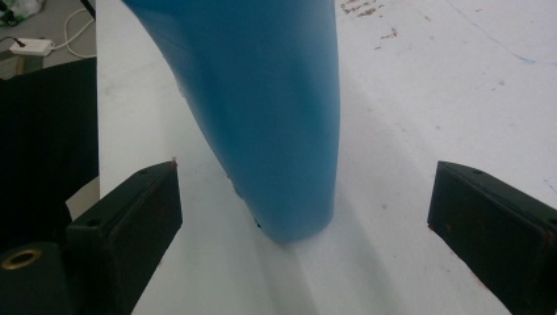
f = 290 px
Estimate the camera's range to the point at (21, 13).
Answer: 1561 mm.
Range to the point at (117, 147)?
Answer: 207 mm.
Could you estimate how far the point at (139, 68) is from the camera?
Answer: 244 mm.
